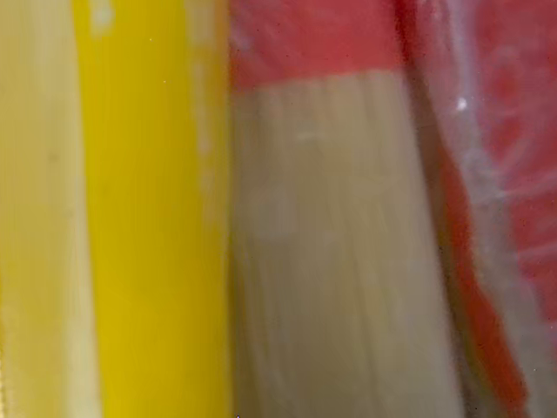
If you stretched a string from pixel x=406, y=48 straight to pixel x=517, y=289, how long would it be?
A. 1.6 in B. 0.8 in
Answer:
A
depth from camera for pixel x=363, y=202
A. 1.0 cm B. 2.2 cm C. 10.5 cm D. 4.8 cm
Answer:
C
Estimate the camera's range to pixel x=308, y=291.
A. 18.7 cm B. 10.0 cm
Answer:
B
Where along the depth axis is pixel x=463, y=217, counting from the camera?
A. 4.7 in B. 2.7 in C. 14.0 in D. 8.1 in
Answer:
A
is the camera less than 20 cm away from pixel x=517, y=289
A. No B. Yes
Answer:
B
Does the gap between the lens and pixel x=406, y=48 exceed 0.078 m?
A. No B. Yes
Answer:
B
